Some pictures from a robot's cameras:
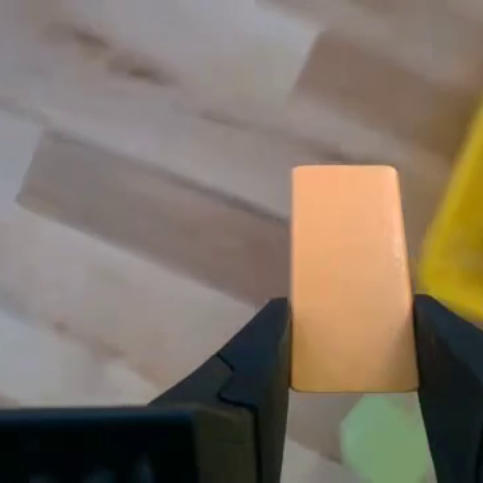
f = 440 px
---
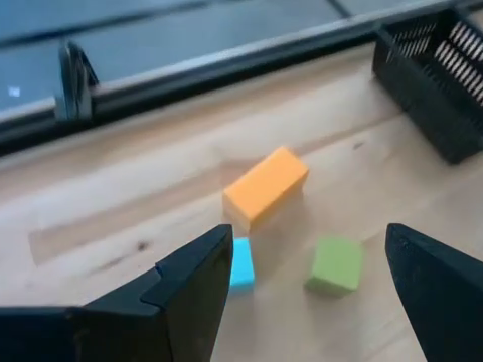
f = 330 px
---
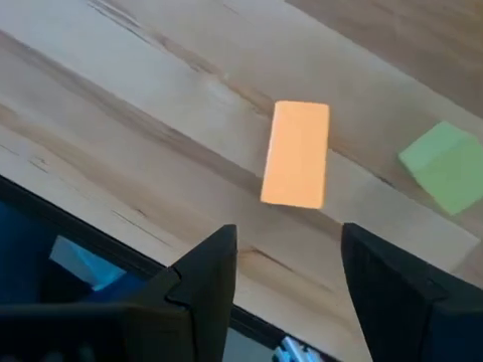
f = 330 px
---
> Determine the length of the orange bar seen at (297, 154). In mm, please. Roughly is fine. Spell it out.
fifty-two millimetres
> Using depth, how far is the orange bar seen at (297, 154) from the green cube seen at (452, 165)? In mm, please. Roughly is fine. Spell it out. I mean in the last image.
seventy millimetres
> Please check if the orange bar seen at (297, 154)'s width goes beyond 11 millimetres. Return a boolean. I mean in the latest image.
true
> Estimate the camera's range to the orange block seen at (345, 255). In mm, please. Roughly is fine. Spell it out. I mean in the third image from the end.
one hundred millimetres
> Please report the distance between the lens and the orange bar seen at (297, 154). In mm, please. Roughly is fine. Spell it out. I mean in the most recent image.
one hundred fifty-two millimetres
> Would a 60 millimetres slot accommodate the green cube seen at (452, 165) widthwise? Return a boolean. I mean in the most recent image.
true
